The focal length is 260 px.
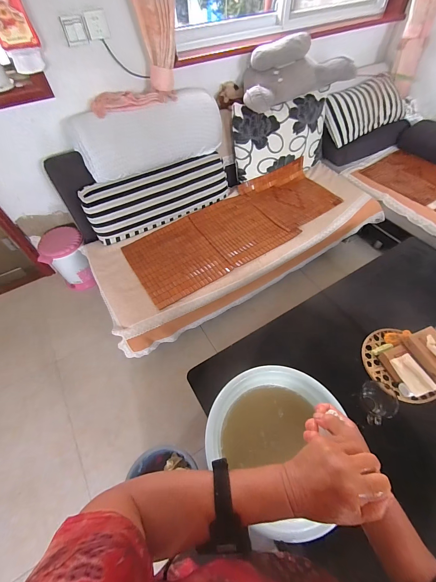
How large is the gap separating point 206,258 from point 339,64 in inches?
51.17

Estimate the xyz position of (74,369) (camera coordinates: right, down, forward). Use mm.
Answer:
(-759, 416, 1359)

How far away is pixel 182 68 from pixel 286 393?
1584 millimetres

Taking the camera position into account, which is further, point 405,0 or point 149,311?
point 405,0

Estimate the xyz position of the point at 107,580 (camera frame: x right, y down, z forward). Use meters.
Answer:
(-0.079, 0.207, 0.184)

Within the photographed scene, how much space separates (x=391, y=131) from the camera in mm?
1800

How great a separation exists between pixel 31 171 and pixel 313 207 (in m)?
1.536

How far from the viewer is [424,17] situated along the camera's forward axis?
1647mm

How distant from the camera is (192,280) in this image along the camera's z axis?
1.263 meters

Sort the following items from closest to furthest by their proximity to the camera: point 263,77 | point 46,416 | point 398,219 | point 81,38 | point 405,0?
point 81,38
point 46,416
point 263,77
point 398,219
point 405,0

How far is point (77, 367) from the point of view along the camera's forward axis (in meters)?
1.365

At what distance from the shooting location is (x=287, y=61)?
142.6 centimetres

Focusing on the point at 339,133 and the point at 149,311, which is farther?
the point at 339,133

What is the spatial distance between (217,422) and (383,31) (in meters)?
2.697

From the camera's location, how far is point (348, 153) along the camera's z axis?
176.9cm

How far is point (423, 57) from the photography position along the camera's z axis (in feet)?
5.800

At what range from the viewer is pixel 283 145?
5.035 feet

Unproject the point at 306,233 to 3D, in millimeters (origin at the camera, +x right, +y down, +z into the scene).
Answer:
(492, -321, 1426)

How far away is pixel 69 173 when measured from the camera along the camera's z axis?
118.9 cm

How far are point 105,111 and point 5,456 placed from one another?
5.248 ft

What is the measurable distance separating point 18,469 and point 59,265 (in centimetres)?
101.1

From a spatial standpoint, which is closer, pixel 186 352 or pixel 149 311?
pixel 149 311

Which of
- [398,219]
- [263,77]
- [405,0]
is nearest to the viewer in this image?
[263,77]
